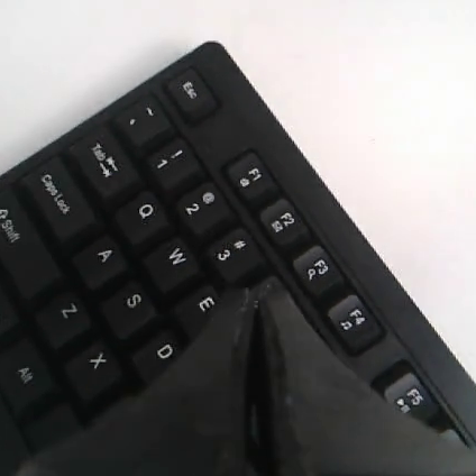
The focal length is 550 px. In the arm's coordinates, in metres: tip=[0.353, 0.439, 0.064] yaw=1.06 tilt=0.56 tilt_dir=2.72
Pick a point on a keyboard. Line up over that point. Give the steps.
Keyboard: pixel (55, 291)
Spot straight below the gripper: (259, 341)
Offset right in the image ≈ -0.067 m
Offset up in the image ≈ 0.016 m
Image right, in the arm's axes = (cos(yaw), sin(yaw)) = (cos(1.06), sin(1.06)) = (0.489, 0.872)
Image up, in the arm's axes = (-sin(yaw), cos(yaw)) = (-0.872, 0.489)
Move = offset right × image right + offset up × image up = -0.067 × (0.489, 0.872) + 0.016 × (-0.872, 0.489) = (-0.047, -0.051) m
New position = tip + move = (0.353, 0.439) + (-0.047, -0.051) = (0.306, 0.388) m
Length of the move = √((-0.047)² + (-0.051)²) = 0.069 m
Lined up before moving (within 0.02 m)? 0.069 ≥ 0.02, so no
